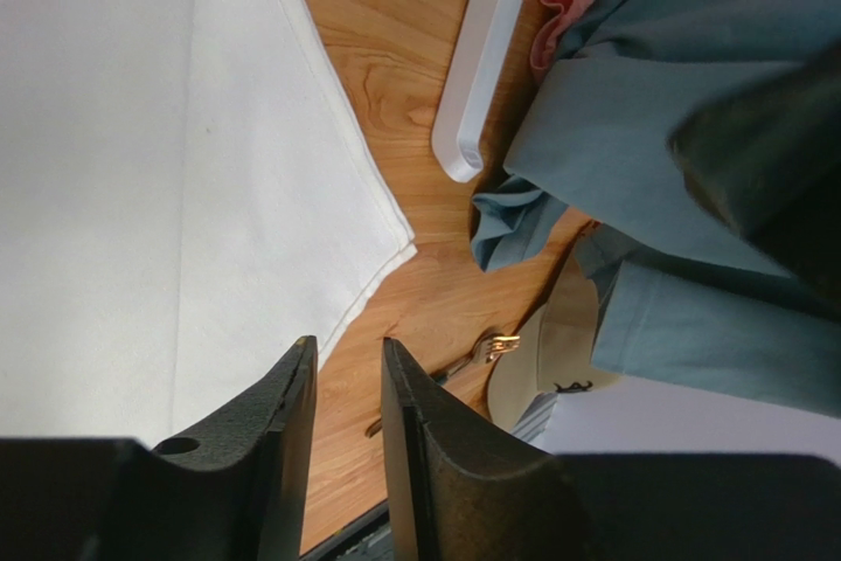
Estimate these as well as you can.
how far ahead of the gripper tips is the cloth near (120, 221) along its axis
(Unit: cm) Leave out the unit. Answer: 6.3
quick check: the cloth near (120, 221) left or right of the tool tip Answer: left
